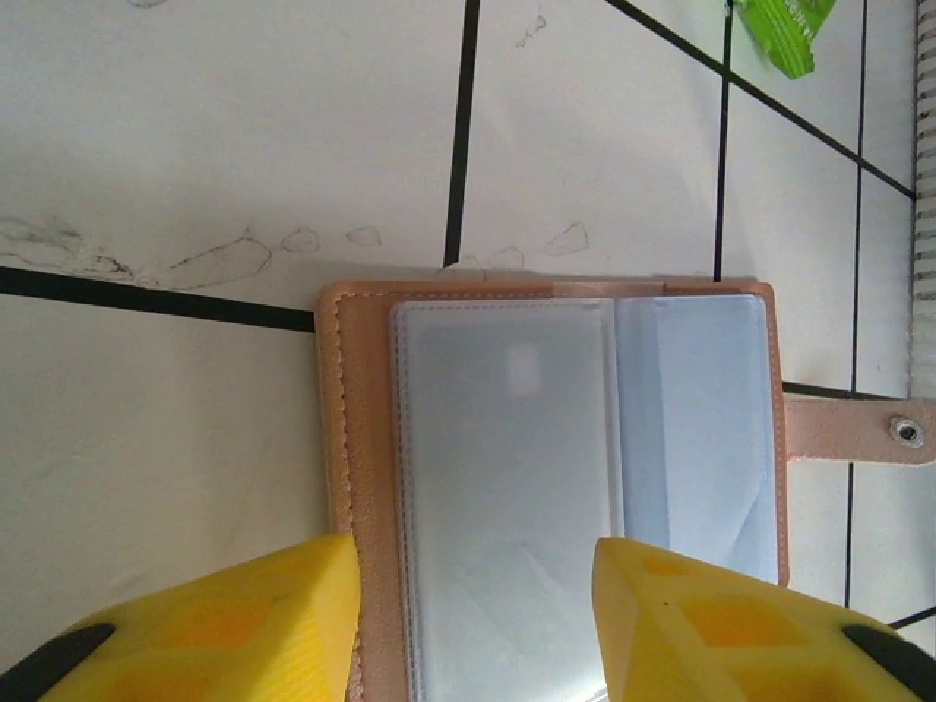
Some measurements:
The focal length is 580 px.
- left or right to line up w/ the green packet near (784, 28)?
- right
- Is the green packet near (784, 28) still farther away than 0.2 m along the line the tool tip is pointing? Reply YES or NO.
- NO
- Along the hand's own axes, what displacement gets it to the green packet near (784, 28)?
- right: 0.101 m, then up: 0.084 m, then forward: 0.144 m
